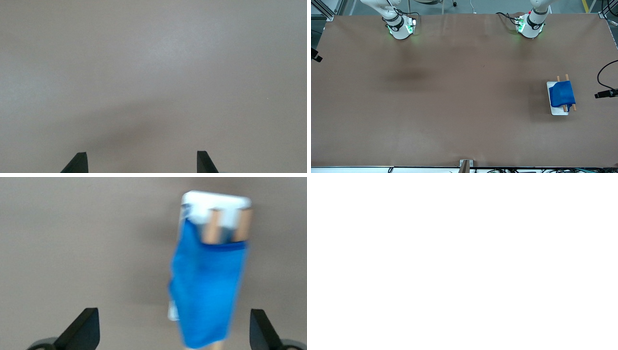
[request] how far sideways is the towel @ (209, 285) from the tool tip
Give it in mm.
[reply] right: 35
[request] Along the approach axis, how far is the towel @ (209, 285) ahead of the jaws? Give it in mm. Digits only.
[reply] 175
